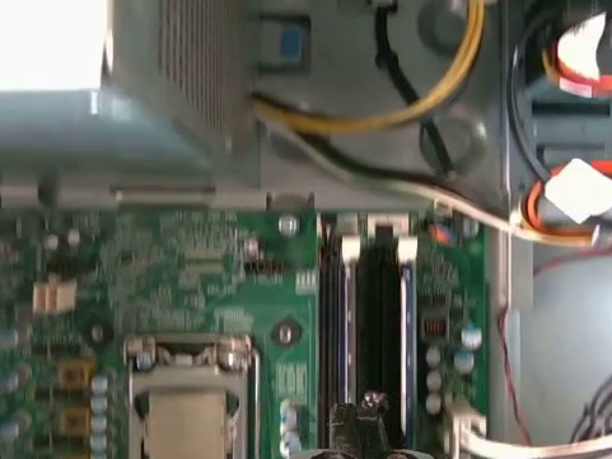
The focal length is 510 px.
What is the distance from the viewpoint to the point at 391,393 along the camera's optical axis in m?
0.182

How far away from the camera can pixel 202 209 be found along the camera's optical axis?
0.206 meters

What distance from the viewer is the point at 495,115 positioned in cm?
21.2

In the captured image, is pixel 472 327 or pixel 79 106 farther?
pixel 472 327

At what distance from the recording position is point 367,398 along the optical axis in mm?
184

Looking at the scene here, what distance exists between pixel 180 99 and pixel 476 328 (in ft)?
0.487

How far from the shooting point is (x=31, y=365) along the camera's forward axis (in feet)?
0.672

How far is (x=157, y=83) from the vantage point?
80 millimetres

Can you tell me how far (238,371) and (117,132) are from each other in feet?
0.428

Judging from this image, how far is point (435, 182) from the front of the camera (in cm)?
19.9

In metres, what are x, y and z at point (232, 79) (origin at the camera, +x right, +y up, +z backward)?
(-0.022, 0.044, -0.148)

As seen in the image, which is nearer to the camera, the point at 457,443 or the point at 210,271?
the point at 457,443

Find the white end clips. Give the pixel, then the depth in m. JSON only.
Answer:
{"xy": [350, 248], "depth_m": 0.186}

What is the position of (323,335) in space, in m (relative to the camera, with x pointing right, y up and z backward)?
(0.007, -0.041, -0.196)

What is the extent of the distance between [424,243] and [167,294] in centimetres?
10.5

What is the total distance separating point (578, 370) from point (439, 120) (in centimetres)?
12.5

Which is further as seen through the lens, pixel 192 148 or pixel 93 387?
pixel 93 387

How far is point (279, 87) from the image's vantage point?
21.4cm
